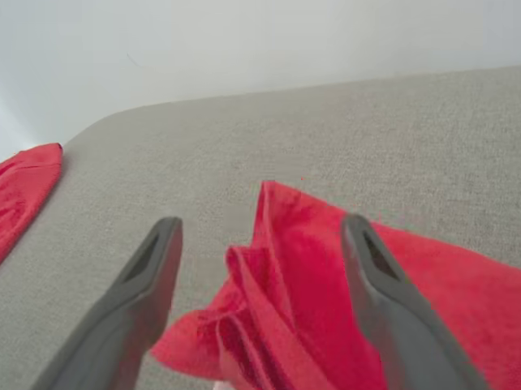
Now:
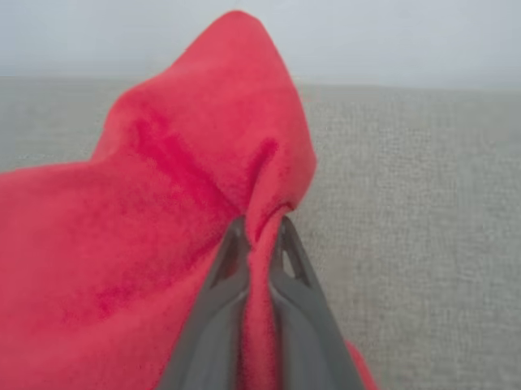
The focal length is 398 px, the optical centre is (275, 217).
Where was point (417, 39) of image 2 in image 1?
out of view
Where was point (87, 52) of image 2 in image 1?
[346, 61]
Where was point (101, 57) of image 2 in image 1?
[358, 64]
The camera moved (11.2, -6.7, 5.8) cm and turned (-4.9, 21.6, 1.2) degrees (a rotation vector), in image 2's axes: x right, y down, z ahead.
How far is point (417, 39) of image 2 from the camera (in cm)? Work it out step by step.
Same point in image 1: out of view, so can't triangulate
Estimated depth ≈ 39.8 cm
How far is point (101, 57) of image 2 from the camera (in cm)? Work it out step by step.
Same point in image 1: (358, 64)
Lens distortion: small
With the camera's turn undone = (358, 64) rotated by (4.9, -21.6, -1.2) degrees = (203, 24)
Shift in x = 203 - 101 = 102 px
Pixels from centre = 203 - 275 = -72 px
Depth = (focal length · move right - pixels from centre · move ahead) / shift = (398 · 11.2 - (-72) · 5.8) / 102 = (4457.6 - (-417.6)) / 102 = 4875.2 / 102 = 47.8 cm
